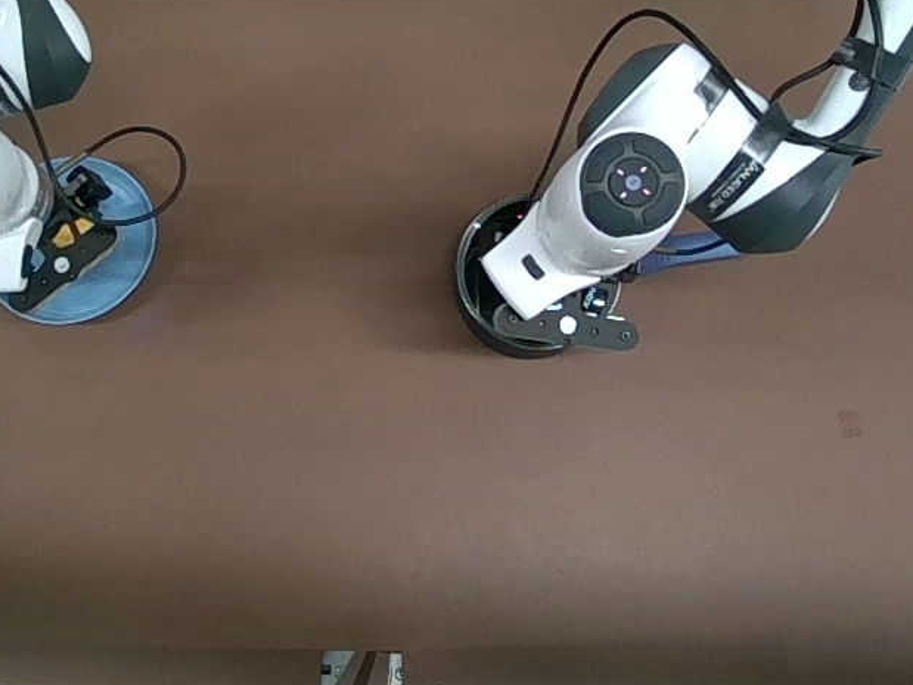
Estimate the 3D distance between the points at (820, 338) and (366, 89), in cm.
59.4
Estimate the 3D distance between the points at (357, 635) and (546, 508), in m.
0.233
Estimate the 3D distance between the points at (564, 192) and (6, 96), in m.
0.463
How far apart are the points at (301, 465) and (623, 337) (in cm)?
40.1
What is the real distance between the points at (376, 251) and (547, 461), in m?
0.298
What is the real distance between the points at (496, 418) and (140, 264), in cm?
43.1
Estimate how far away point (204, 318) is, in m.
1.077
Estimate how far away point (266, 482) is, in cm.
102.1
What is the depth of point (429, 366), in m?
1.061
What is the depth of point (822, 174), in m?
0.659
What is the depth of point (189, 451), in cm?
103.1
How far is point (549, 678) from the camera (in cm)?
96.1
